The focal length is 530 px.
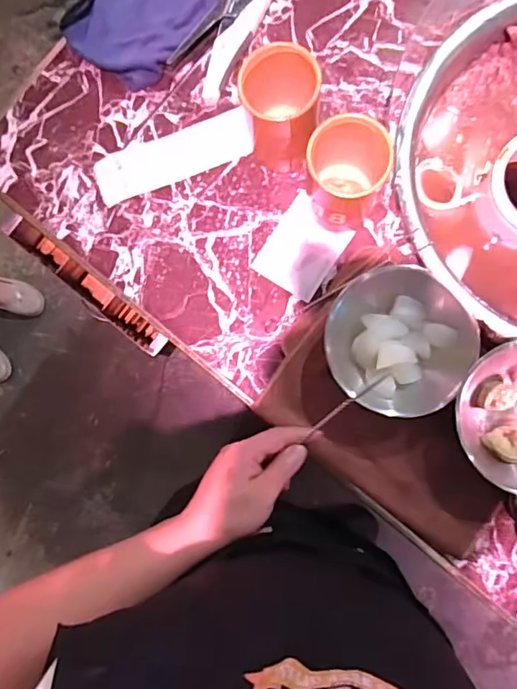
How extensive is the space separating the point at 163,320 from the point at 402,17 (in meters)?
0.46

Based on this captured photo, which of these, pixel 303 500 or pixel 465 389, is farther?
pixel 303 500

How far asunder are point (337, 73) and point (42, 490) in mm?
1235

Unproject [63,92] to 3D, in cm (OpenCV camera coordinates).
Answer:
(-24.0, -31.0, 65.3)

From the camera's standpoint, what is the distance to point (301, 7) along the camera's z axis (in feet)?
2.09

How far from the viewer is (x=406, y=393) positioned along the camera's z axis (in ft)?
1.83

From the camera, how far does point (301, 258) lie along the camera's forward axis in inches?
23.96

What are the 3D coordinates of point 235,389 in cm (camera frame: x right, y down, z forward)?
(-2.6, 5.1, 60.5)

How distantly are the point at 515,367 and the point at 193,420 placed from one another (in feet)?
3.12

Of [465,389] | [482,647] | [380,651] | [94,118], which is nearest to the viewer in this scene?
[380,651]

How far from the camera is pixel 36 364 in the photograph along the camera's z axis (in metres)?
1.44

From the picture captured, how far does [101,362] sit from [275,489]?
3.361 feet

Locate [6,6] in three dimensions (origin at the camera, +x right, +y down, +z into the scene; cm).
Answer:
(-86.5, -116.3, 182.4)

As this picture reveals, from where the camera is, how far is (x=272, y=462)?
0.49m

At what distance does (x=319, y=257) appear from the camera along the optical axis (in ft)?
1.99

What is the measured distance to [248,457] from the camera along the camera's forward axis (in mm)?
479

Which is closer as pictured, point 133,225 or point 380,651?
point 380,651

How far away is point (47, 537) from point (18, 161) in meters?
1.08

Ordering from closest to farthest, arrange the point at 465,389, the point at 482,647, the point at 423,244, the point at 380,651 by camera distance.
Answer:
the point at 380,651, the point at 465,389, the point at 423,244, the point at 482,647

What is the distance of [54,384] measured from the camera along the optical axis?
55.88 inches

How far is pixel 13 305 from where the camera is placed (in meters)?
1.43

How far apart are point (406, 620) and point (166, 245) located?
45.2 cm

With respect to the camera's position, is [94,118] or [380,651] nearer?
[380,651]
